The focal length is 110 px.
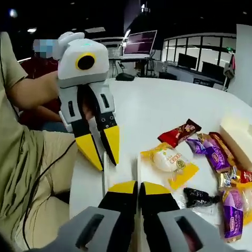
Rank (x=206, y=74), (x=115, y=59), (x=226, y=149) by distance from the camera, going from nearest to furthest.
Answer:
(x=226, y=149) < (x=115, y=59) < (x=206, y=74)

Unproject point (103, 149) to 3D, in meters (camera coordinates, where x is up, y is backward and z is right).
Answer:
(-0.036, -0.168, -0.036)

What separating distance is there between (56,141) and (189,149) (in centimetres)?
34.6

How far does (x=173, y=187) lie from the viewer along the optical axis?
0.360ft

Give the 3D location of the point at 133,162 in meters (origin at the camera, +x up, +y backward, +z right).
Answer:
(-0.051, -0.147, 0.010)

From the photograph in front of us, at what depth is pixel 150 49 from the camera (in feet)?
2.12

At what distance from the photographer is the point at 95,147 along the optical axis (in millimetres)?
127

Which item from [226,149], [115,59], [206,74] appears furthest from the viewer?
[206,74]

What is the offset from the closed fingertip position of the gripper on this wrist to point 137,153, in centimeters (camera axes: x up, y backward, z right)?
(2.2, -3.8, -0.7)

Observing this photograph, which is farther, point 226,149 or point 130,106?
point 130,106

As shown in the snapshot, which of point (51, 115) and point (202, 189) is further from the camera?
point (51, 115)

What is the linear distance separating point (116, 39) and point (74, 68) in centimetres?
547.0

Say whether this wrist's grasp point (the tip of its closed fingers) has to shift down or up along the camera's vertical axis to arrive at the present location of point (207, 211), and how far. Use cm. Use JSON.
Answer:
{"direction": "down", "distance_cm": 4.0}

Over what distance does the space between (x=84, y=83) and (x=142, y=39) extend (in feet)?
2.79

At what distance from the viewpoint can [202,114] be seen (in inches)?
10.42

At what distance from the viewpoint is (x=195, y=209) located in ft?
0.27

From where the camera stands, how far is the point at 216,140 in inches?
6.15

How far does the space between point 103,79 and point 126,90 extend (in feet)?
0.82

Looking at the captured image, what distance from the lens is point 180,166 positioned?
0.12 metres

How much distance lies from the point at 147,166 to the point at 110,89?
35.6cm

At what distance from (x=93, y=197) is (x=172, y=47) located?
6104 mm

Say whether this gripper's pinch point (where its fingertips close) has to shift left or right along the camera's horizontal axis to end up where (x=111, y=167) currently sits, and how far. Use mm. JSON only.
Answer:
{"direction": "left", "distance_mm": 44}

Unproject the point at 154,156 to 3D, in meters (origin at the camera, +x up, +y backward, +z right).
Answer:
(-0.041, -0.142, 0.038)

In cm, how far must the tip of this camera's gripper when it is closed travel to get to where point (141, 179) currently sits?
0.7

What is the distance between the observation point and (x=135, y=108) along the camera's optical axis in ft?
0.91

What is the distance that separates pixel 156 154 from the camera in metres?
0.14

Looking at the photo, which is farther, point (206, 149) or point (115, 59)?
point (115, 59)
